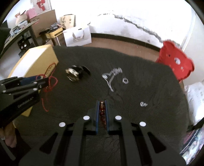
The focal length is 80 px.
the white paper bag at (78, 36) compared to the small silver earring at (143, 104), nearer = The small silver earring.
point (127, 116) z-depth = 20.8 centimetres.
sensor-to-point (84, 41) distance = 118.2 centimetres.
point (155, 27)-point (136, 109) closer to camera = Point (136, 109).
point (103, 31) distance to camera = 126.9 centimetres.
